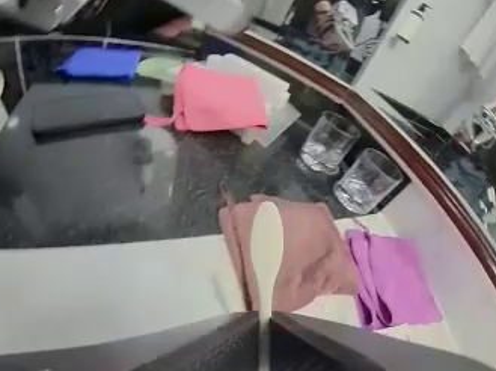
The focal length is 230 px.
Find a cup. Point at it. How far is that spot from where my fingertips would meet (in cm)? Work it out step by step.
Where the fingertips would meet: pixel (253, 302), depth ≈ 10.7 cm
Cup: pixel (374, 175), depth ≈ 33.9 cm
Forward = object depth - fingertip depth = 33.9 - 10.7 = 23.2 cm
Right of the fingertips ≈ 17.6 cm
Down from the fingertips ≈ -8.4 cm
Total distance = √(forward² + right² + down²) = √(23.2² + 17.6² + (-8.4)²) = 30.3 cm
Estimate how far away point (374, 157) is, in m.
0.372
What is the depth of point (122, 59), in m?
0.413
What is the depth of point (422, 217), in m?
0.336
